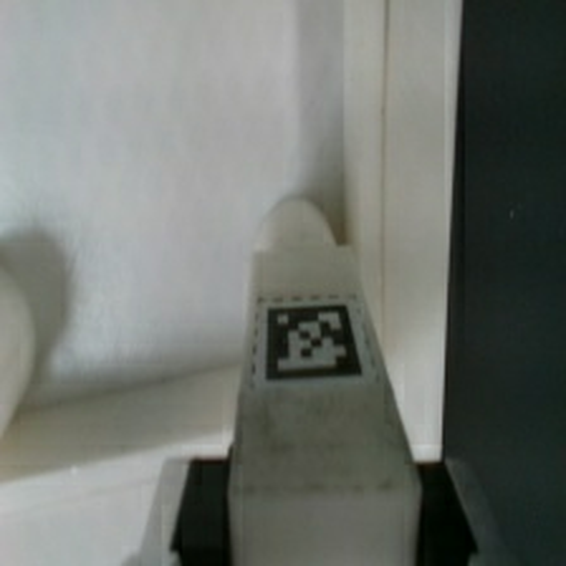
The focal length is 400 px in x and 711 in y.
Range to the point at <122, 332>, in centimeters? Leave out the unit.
15.4
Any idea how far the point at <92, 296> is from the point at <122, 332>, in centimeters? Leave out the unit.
1.3
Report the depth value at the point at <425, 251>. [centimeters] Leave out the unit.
12.7
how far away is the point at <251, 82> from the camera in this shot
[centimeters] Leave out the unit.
13.9
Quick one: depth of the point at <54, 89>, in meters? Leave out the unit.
0.135
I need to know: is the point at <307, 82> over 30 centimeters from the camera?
Nope
